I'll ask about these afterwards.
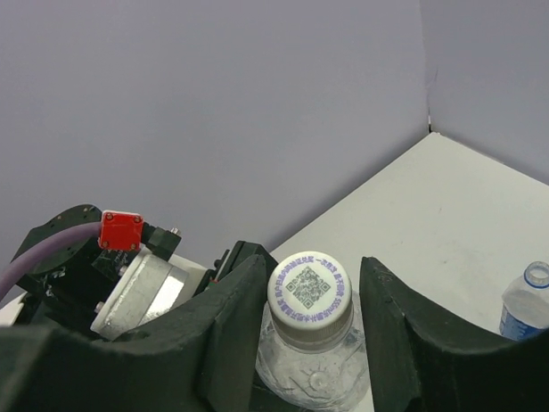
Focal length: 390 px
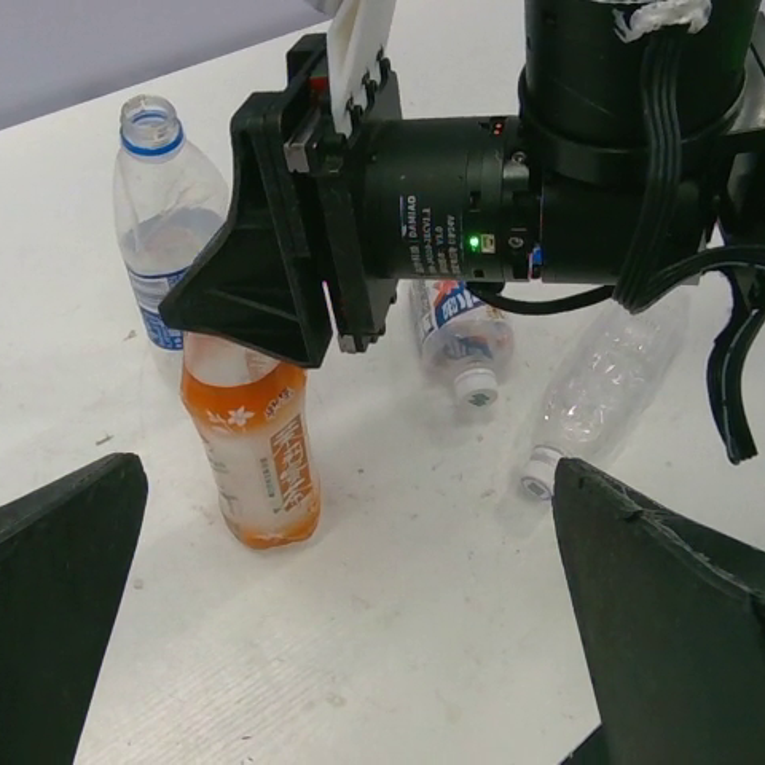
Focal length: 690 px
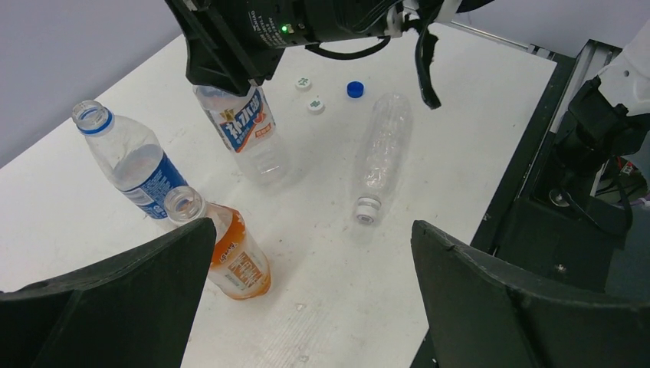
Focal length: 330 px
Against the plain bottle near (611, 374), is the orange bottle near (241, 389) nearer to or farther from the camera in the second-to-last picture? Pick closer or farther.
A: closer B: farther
A
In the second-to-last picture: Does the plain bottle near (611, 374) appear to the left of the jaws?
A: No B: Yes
A
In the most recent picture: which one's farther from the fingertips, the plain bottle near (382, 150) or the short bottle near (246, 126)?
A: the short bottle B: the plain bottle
B
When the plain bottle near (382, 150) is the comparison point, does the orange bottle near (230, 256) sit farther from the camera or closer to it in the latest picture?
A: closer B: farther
A
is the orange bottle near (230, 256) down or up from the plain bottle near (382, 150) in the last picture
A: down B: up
A
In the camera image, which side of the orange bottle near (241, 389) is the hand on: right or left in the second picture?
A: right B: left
A
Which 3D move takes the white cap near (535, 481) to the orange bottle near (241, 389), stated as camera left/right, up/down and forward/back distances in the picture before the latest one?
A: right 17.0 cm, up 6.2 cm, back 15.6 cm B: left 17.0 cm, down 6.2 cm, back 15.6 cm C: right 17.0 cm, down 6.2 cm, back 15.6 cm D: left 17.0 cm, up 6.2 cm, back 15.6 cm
D
